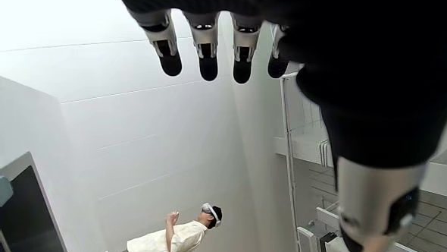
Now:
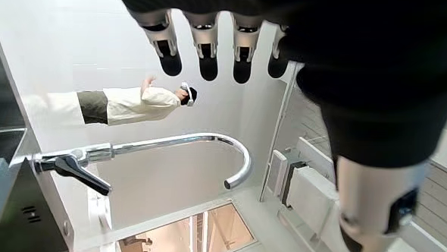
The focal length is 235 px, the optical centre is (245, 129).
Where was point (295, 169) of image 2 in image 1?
[326, 244]
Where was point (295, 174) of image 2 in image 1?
[328, 249]
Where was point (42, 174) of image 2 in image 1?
out of view
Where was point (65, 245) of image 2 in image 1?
out of view
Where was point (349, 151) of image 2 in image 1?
on the gripper
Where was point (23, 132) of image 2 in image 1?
out of view
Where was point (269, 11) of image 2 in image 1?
on the gripper
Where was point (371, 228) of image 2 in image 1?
on the gripper
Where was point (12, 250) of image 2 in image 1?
out of view
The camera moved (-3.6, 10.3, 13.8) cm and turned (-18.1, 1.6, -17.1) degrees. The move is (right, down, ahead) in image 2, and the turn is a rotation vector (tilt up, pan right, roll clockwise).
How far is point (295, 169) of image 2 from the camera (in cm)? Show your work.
Match in image 1: (326, 244)
Lens distortion: small
Corrected for the turn = (326, 244) rotated by (18.1, -1.6, 17.1) degrees = (288, 178)
Shift in y = 178 - 169 = 9 px, too small to triangulate
Depth by eye ≈ 204.1 cm
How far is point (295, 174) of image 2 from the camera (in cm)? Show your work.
Match in image 1: (328, 249)
Lens distortion: small
Corrected for the turn = (328, 249) rotated by (18.1, -1.6, 17.1) degrees = (288, 182)
Shift in y = 182 - 174 = 8 px, too small to triangulate
Depth by eye ≈ 205.1 cm
